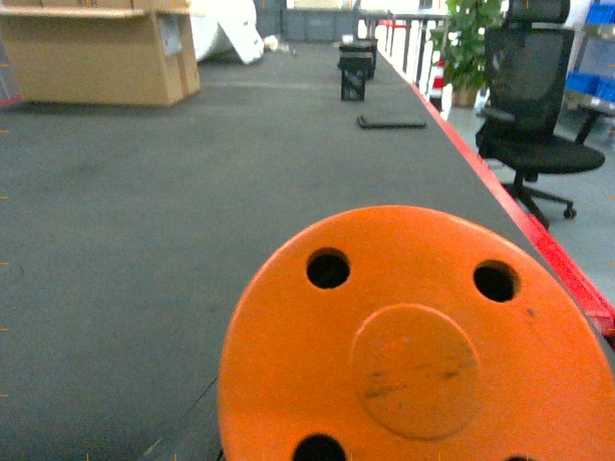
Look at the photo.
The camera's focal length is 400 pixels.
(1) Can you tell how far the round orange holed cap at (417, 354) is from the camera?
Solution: 6.9 centimetres
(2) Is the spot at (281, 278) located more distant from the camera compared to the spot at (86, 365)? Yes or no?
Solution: No
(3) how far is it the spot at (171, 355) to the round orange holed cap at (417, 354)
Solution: 35.6 centimetres
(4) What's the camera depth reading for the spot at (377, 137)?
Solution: 95.4 centimetres
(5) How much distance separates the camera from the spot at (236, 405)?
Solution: 6.9 centimetres
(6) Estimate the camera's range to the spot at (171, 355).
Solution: 37.9 centimetres
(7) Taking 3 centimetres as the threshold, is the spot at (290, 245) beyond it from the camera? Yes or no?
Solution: Yes
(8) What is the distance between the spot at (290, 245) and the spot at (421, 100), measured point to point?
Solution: 132.6 centimetres
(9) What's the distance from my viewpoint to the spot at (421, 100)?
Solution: 128.4 centimetres
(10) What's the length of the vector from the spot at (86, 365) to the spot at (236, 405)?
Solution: 36.8 centimetres
